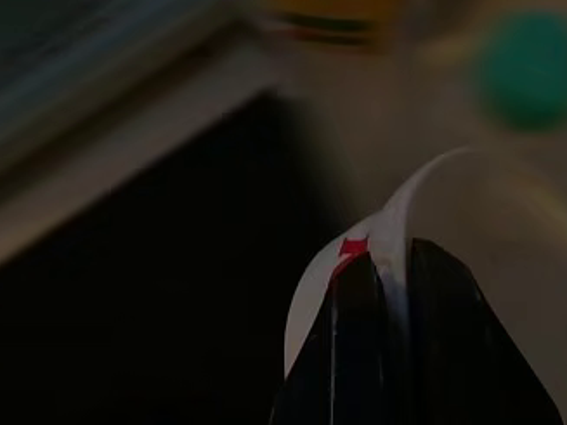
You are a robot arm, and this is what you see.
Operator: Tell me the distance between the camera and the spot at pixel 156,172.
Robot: 70.5 cm
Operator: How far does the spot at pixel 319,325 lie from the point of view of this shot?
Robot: 8.8 cm
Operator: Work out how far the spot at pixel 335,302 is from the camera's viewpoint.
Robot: 9.0 cm
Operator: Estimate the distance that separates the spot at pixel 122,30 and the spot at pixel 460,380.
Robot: 62.1 cm
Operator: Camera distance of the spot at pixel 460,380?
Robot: 7.5 cm
